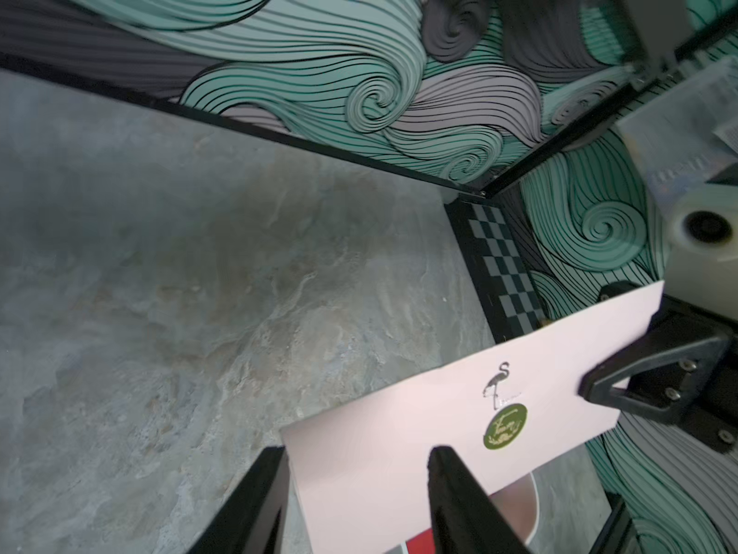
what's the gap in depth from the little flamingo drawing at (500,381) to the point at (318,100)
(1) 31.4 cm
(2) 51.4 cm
1

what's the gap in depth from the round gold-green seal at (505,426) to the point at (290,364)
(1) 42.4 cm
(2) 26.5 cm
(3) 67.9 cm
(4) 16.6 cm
4

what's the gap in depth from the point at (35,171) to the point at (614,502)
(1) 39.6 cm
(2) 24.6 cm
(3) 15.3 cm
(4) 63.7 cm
1

